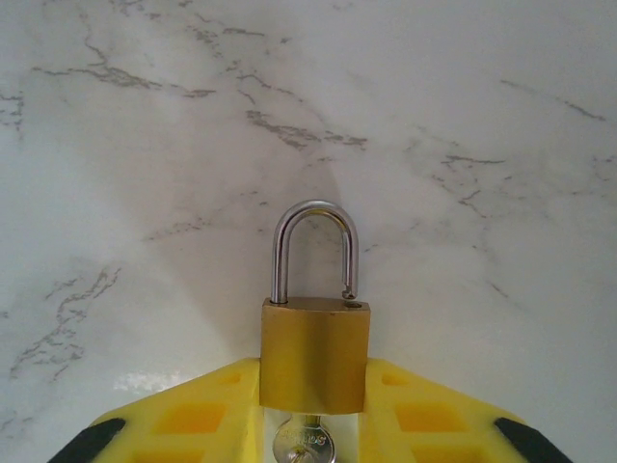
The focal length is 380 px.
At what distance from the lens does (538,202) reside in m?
0.09

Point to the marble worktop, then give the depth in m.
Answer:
(463, 116), 0.088 m

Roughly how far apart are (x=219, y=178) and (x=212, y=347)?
4.3 centimetres

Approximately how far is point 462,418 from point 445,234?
1.62 inches

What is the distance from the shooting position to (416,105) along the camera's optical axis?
8.9 cm

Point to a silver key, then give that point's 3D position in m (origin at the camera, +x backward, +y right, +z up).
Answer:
(303, 445), at (-0.091, -0.001, -0.051)

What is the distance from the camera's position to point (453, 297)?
9.2 cm

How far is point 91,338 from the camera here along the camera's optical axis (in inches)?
3.94

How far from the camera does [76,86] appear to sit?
9.5cm

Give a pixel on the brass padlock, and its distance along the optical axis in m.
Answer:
(313, 352), 0.083 m

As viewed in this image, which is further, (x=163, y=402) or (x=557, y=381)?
(x=557, y=381)

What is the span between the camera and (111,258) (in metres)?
0.10

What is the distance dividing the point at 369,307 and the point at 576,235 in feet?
0.17

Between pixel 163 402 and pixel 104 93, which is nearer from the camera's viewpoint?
pixel 163 402

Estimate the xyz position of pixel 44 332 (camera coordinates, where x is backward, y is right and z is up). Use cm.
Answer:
(-10.1, -7.1, -2.6)

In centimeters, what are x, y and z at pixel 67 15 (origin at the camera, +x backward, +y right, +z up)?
(-9.4, -6.0, 5.5)

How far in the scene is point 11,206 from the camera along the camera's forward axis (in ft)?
0.33

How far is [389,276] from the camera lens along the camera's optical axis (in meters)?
0.09

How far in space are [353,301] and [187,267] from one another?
4.3 centimetres
